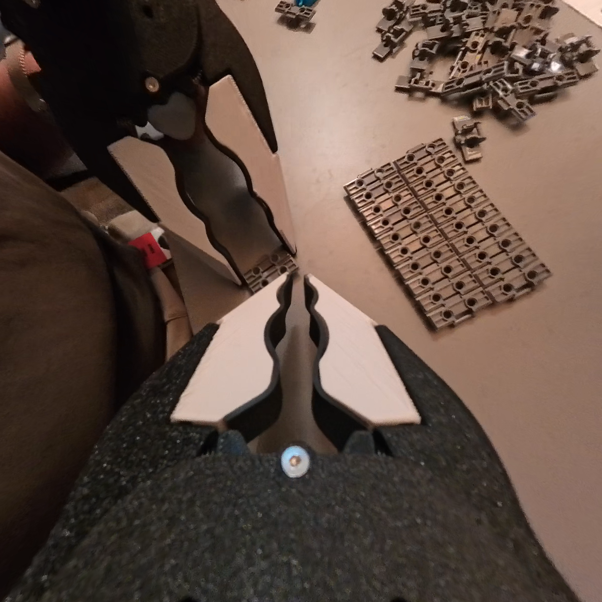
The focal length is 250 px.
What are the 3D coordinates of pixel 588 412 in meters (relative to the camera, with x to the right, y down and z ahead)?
(0.161, 0.063, 0.141)

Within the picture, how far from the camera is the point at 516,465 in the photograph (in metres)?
0.14

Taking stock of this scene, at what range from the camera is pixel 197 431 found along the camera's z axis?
61mm

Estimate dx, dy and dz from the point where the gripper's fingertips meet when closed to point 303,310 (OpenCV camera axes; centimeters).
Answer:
(0.2, 2.1, 2.7)

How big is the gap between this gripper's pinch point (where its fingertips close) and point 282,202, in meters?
0.05

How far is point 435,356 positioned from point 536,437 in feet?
0.22

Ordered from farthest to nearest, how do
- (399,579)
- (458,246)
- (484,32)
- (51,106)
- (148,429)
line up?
(484,32) → (458,246) → (51,106) → (148,429) → (399,579)

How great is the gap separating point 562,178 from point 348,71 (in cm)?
18.1

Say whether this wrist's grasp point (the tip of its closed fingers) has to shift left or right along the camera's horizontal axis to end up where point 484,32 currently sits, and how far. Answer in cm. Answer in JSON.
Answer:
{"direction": "right", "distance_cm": 13.9}

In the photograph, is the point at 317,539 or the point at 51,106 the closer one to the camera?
the point at 317,539

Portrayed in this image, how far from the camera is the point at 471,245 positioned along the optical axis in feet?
0.53

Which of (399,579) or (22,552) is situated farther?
(22,552)

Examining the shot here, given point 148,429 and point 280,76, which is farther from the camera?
point 280,76

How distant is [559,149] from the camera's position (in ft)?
0.57

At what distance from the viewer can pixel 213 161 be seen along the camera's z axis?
217 mm

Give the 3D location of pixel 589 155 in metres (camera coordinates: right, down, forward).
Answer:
(0.193, -0.098, 0.169)

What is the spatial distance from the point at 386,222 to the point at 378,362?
0.13 meters

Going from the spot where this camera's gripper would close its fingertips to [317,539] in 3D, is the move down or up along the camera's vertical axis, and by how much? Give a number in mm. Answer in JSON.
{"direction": "down", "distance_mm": 54}

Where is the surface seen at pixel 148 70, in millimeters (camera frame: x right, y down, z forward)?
(-70, -106, 116)

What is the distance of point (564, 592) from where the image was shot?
0.04m

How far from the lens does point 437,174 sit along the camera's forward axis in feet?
0.58

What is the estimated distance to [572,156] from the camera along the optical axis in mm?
171

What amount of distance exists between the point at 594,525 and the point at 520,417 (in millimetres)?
58

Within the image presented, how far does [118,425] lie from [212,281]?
0.467 feet

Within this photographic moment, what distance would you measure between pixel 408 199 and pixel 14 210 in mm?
275

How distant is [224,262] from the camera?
16.8 centimetres

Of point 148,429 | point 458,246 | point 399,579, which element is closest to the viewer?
point 399,579
